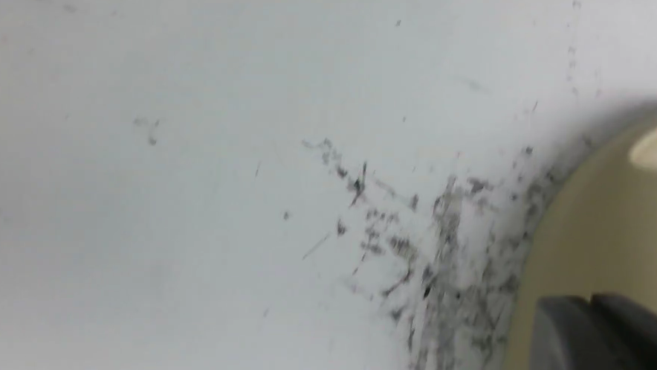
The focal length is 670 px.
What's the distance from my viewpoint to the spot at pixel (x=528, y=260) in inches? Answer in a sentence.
I'd estimate 12.4 inches.

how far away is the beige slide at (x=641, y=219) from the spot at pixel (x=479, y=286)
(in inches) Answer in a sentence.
I get 3.2 inches.

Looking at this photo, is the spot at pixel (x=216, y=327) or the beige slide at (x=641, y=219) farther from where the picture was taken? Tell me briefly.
The spot at pixel (x=216, y=327), I'd say.

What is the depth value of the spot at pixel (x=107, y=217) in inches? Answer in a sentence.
The camera is 13.2 inches from the spot at pixel (x=107, y=217).

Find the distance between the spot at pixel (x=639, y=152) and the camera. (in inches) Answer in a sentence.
I'd estimate 11.6 inches.

